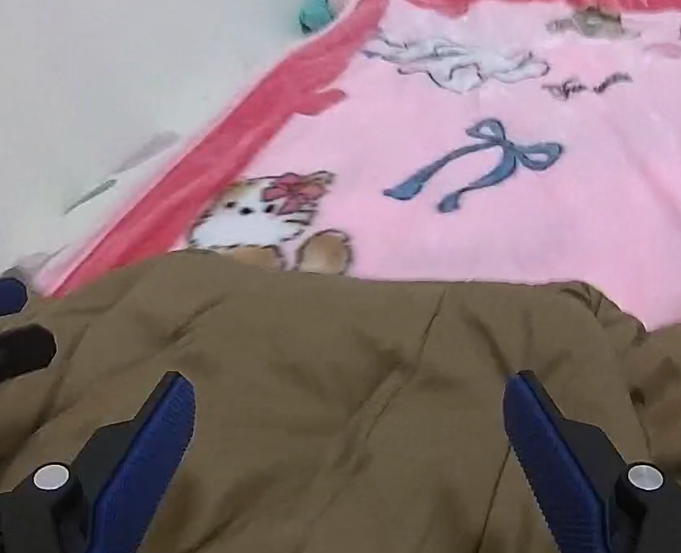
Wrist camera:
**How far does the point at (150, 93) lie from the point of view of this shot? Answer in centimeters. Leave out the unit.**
87.5

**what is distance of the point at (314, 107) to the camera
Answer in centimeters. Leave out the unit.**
66.2

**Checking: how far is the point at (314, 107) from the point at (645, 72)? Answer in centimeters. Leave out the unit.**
48.4

